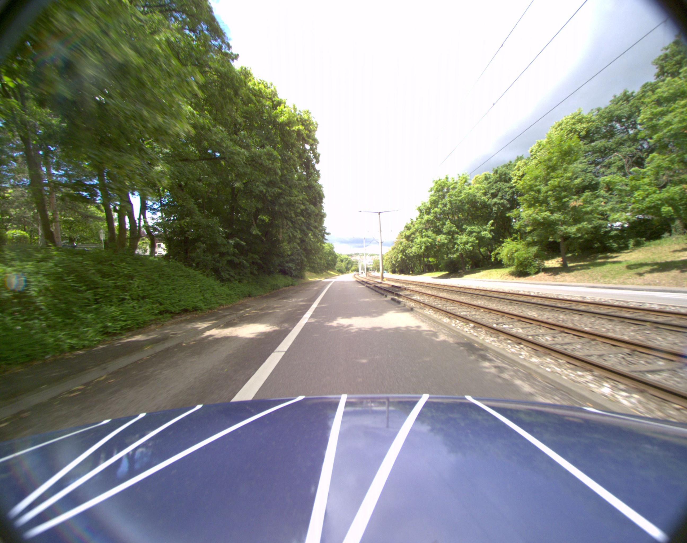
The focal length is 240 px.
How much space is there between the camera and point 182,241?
13276mm

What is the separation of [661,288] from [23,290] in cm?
2411

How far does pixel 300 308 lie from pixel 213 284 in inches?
170

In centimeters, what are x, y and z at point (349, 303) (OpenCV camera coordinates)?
(25, 147, 1208)

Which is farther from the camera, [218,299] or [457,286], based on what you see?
[457,286]

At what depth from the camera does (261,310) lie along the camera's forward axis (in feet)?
36.9

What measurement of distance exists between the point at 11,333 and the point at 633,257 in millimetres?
35442

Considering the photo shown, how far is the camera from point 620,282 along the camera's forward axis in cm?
1462

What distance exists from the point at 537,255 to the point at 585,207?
5.59 meters

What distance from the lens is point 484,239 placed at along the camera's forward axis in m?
31.2

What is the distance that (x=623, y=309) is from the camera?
740 centimetres

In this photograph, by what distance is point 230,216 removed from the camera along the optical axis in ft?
47.4

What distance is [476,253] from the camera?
51.6m

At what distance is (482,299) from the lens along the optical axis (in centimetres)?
1188

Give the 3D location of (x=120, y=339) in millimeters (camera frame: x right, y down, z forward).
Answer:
(-5716, 1665, 6147)

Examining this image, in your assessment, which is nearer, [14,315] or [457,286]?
[14,315]

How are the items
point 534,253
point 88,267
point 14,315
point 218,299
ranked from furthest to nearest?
point 534,253 > point 218,299 > point 88,267 > point 14,315

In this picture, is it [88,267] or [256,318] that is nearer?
[88,267]

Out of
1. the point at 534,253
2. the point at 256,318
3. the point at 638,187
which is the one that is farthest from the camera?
the point at 534,253

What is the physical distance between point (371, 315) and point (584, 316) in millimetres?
6357

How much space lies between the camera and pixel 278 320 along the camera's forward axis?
8.91m

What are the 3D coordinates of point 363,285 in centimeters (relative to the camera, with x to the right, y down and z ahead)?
(196, 122, 2532)

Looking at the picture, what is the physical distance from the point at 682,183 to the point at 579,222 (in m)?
5.89
